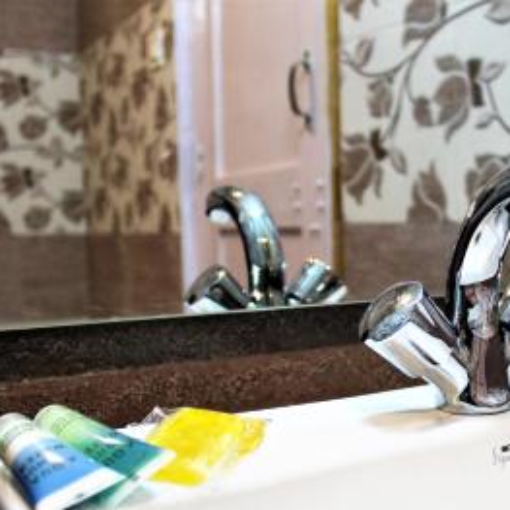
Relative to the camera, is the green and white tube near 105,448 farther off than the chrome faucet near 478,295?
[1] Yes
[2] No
2
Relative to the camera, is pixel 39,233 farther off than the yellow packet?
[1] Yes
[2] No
1
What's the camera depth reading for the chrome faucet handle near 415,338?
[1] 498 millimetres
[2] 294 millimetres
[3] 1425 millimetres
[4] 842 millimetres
4
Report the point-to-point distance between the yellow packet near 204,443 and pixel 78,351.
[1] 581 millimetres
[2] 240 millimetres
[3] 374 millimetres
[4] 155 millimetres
4
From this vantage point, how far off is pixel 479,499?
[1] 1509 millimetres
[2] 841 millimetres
2
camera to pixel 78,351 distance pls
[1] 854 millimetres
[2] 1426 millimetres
1
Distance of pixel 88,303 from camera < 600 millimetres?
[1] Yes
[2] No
2
